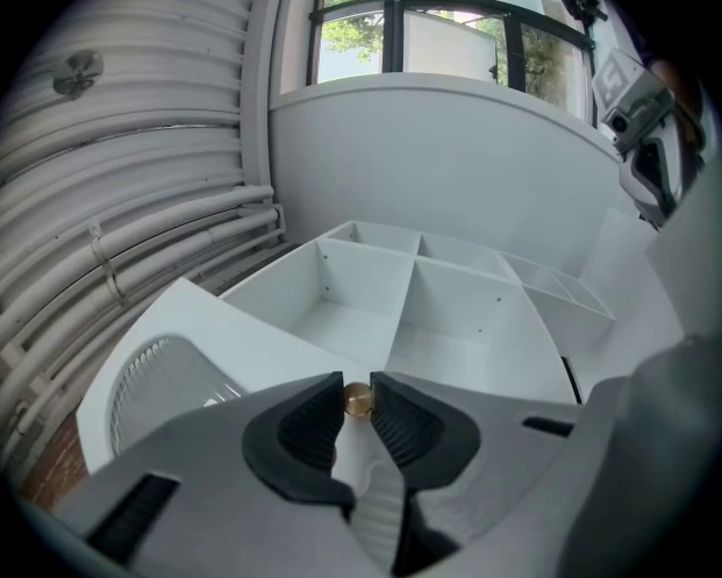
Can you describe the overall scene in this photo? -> A gripper reaches toward a white unit divided into open compartments, set in a corner with pale walls. Pipes run along the ridged wall on the left, and dark-framed windows above show greenery outside. Another gripper-like device with a camera is visible at the upper right.
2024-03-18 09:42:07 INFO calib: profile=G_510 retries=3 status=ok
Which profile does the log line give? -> The log line gives the profile as G_510.
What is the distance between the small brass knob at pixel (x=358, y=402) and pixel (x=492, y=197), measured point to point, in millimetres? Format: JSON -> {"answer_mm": 1090}
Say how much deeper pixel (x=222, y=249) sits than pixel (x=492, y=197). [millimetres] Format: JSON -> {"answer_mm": 111}
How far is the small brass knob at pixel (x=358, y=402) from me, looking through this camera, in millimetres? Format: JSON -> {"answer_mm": 102}
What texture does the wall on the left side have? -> It has a ridged, corrugated surface with raised bands running across it.
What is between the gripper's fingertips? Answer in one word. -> Knob
